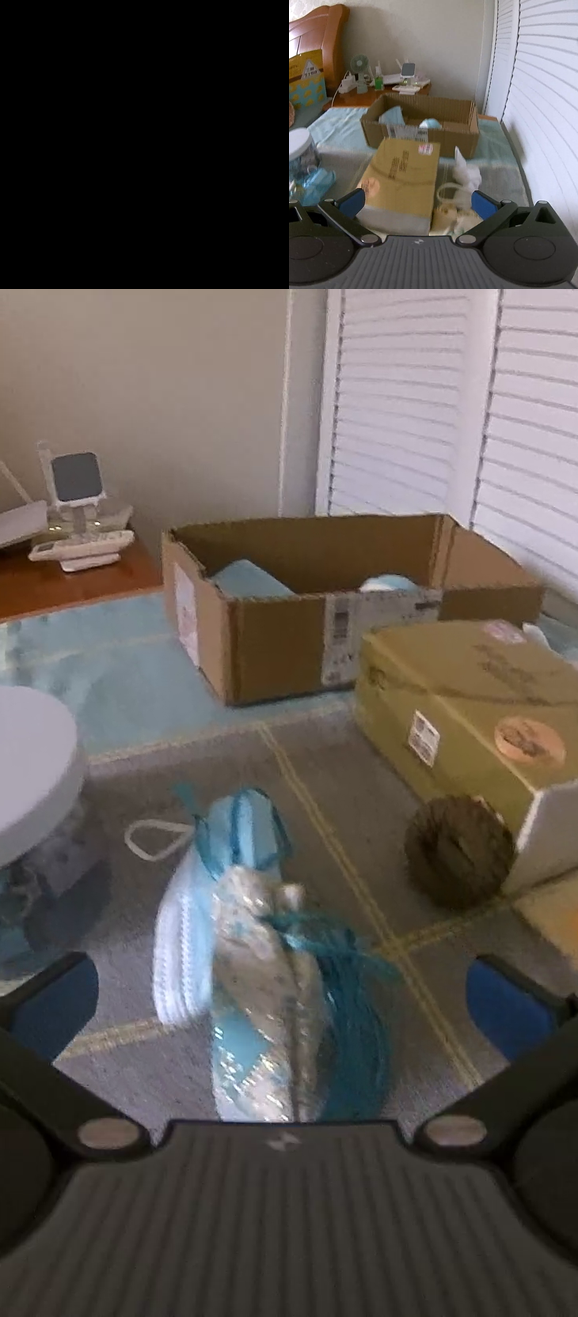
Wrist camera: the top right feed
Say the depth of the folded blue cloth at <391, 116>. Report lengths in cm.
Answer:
~35.8cm.
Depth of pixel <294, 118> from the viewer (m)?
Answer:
~0.603m.
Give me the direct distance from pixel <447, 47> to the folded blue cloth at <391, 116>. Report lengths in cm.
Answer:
~69.4cm.
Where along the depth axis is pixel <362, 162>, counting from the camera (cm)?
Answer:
~30.0cm.
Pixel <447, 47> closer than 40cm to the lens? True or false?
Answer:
False.
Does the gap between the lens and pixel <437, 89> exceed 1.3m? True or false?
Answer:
False.
